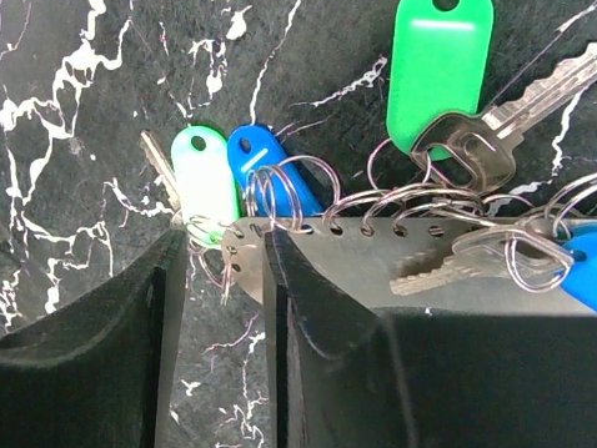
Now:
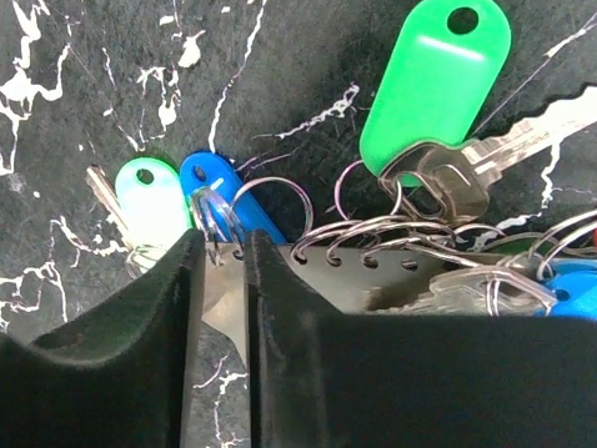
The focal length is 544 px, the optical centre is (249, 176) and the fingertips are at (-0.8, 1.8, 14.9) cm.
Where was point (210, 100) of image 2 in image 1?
[253, 70]
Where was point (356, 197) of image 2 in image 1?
[381, 163]
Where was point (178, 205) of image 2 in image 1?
[226, 171]
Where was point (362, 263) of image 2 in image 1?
[393, 232]
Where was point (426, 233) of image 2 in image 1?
[452, 199]
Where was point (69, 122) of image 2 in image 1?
[126, 90]
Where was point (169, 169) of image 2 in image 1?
[219, 137]
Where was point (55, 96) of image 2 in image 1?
[115, 66]
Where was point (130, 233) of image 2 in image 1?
[178, 196]
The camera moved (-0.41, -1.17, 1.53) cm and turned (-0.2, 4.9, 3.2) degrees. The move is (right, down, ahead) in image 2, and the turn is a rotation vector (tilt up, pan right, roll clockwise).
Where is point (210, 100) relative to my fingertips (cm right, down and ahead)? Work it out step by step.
Same point in image 1: (253, 70)
Lens distortion: small
Corrected for the turn = (253, 70) rotated by (0.2, -4.9, -3.2) degrees = (200, 69)
Parallax in y = 69 − 100 = -31 px
Pixels from centre = 69 − 176 = -107 px
Depth = (focal length × move down − pixels from centre × move ahead) / parallax = (544 × (-1.17) − (-107) × 1.53) / (-31) = (-636.48 − (-163.71)) / (-31) = -472.77 / (-31) = 15.3 cm
Right of the camera = (x − centre x) × depth / focal length = (210 − 249) × 15.3 / 544 = -1.1 cm
Down from the camera = (y − centre y) × depth / focal length = (100 − 176) × 15.3 / 544 = -2.1 cm
From the fingertips = (right, down, depth) − fingertips = (-1.1, -2.1, 15.3) − (-0.8, 1.8, 14.9) = (-0.3, -3.9, 0.4) cm
Between the fingers? no
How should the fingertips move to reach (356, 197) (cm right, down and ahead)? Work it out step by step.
Same point in image 1: (381, 163)
Lens distortion: small
Corrected for the turn = (381, 163) rotated by (0.2, -4.9, -3.2) degrees = (332, 155)
Parallax in y = 155 − 197 = -42 px
Pixels from centre = 155 − 176 = -21 px
Depth = (focal length × move down − pixels from centre × move ahead) / parallax = (544 × (-1.17) − (-21) × 1.53) / (-42) = (-636.48 − (-32.13)) / (-42) = -604.35 / (-42) = 14.4 cm
Right of the camera = (x − centre x) × depth / focal length = (356 − 249) × 14.4 / 544 = 2.8 cm
Down from the camera = (y − centre y) × depth / focal length = (197 − 176) × 14.4 / 544 = 0.6 cm
From the fingertips = (right, down, depth) − fingertips = (2.8, 0.6, 14.4) − (-0.8, 1.8, 14.9) = (3.6, -1.2, -0.5) cm
Between the fingers? maybe
